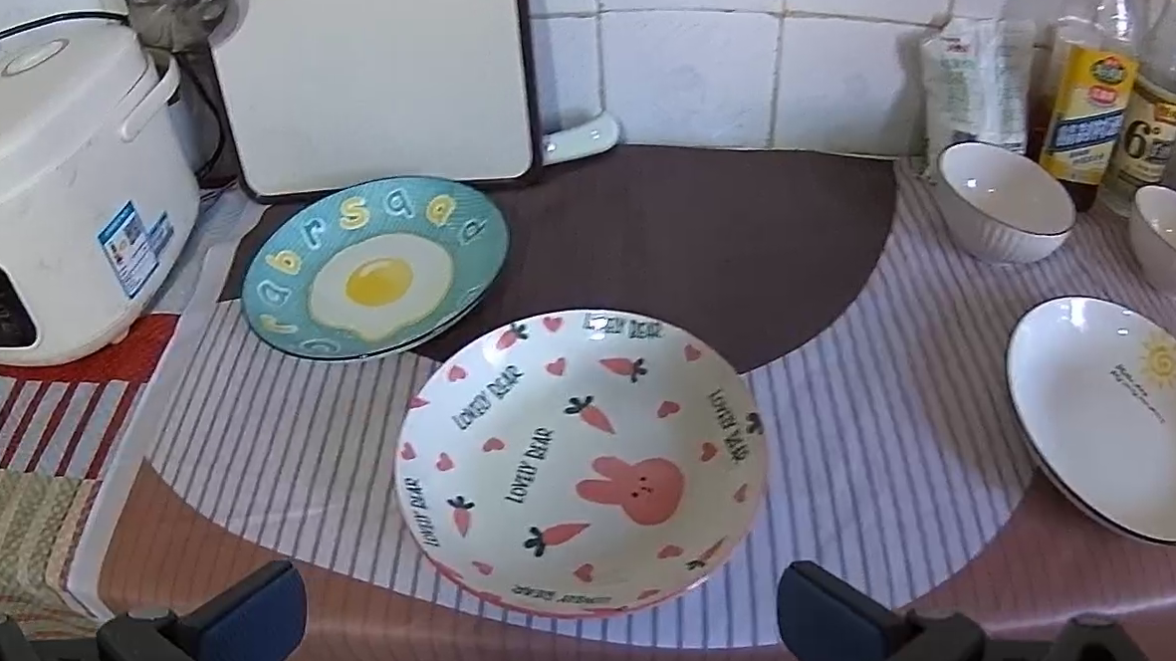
Input: Exceeds 30 cm in width: the pink rabbit plate @ (581, 459)?
a: Yes b: No
Output: b: No
Input: Which sits further from the lens, the rice cooker or the teal fried-egg plate @ (376, 268)?
a: the rice cooker b: the teal fried-egg plate
Output: b: the teal fried-egg plate
Input: distance camera the cloth
a: 78.7 cm b: 43.5 cm
Output: b: 43.5 cm
